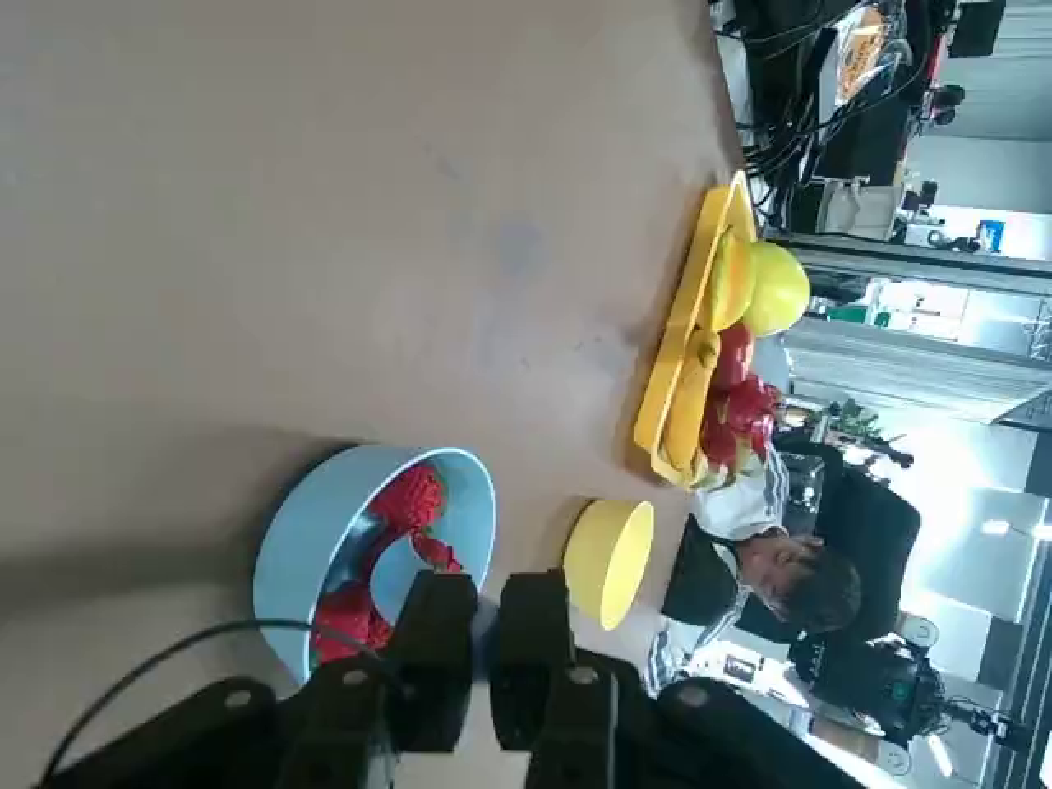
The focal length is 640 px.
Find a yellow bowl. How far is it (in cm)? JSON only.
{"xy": [609, 551], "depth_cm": 52.6}
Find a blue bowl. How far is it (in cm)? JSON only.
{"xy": [316, 530], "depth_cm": 23.2}
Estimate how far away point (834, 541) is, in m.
1.475
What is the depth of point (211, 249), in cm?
20.8
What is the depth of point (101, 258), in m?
0.180
